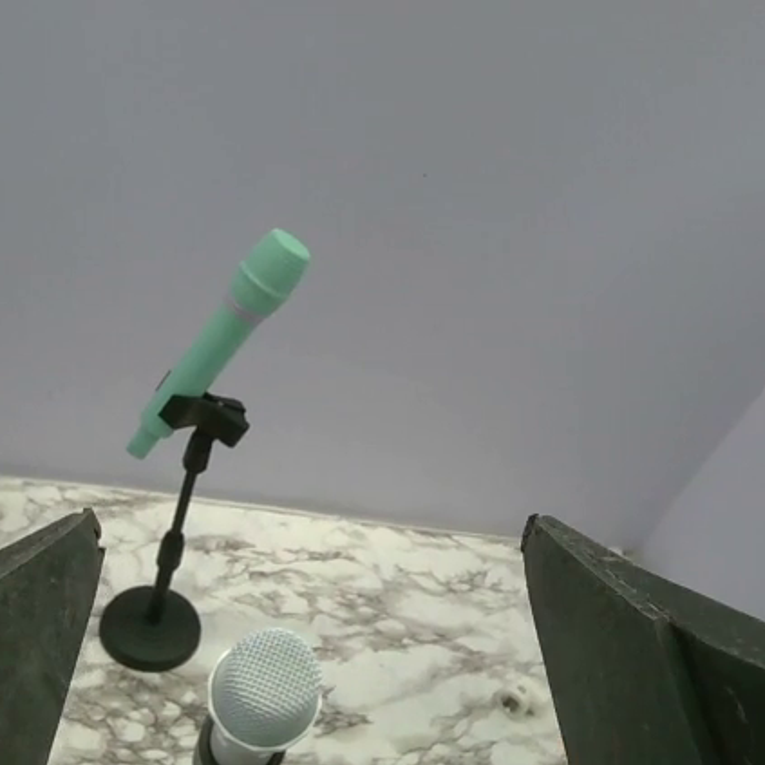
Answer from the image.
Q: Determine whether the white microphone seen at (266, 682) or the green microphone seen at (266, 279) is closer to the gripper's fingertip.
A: The white microphone.
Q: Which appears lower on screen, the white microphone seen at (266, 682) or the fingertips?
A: The white microphone seen at (266, 682).
